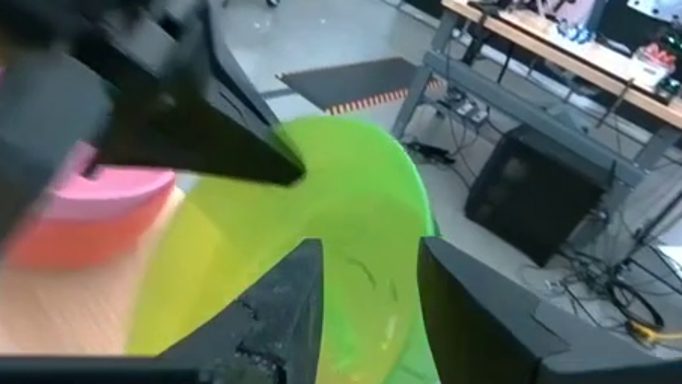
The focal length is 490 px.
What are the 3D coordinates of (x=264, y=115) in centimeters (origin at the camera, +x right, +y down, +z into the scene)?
(-3.0, -3.0, 18.8)

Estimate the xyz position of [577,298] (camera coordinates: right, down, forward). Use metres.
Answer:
(1.034, 0.466, 2.186)

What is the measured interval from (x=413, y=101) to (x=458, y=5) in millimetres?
577

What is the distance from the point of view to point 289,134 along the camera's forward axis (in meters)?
0.19

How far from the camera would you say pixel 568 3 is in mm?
2928

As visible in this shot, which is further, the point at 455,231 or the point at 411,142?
the point at 411,142

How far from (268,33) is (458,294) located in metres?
3.51

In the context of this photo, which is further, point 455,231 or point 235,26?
point 235,26

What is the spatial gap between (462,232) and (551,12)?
5.196ft

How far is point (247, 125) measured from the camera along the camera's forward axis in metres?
0.17

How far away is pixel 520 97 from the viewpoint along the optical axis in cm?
239.6

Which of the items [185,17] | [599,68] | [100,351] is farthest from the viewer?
[599,68]

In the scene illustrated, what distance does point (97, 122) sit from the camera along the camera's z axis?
0.11 m

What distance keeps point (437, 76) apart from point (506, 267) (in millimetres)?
1051

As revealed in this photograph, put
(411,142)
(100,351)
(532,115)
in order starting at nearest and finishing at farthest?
1. (100,351)
2. (532,115)
3. (411,142)

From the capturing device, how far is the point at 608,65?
6.886 ft

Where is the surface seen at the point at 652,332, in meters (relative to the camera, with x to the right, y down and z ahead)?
(1.332, 0.597, 2.146)

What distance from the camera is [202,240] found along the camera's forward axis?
0.664 feet

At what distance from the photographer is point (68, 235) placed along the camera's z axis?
280mm

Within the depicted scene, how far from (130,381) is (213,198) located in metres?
0.17

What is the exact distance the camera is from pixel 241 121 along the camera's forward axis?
6.83 inches

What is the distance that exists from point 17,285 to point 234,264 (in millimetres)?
195

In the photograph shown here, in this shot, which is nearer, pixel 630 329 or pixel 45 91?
pixel 45 91
